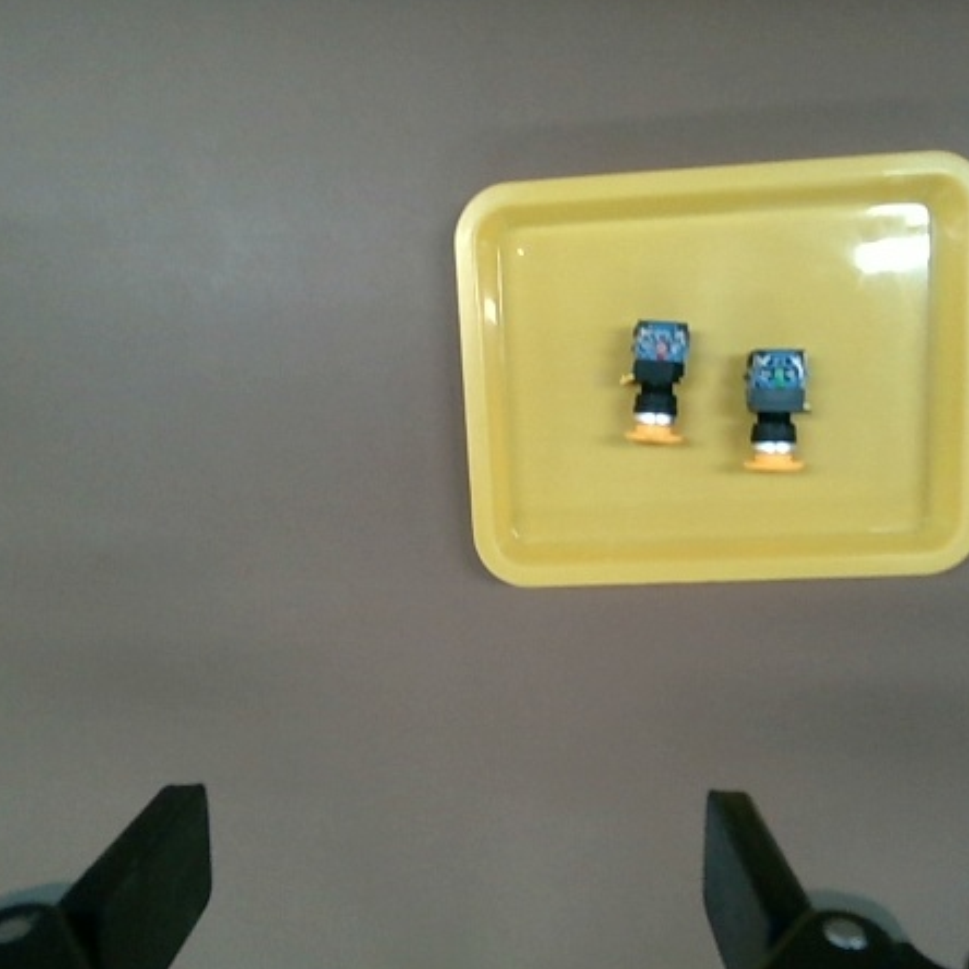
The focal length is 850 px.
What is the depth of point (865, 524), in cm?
57.6
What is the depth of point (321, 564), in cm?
61.8
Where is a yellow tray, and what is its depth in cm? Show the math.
Position in the image: (852, 260)
Endpoints: (721, 166), (735, 578)
Size in pixels = √((735 − 721)² + (578 − 166)²) = 412 px
Real size ≈ 26.5 cm
Depth = focal length × real size ÷ size in pixels = 850 × 26.5 ÷ 412 = 54.7 cm
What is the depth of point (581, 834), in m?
0.628
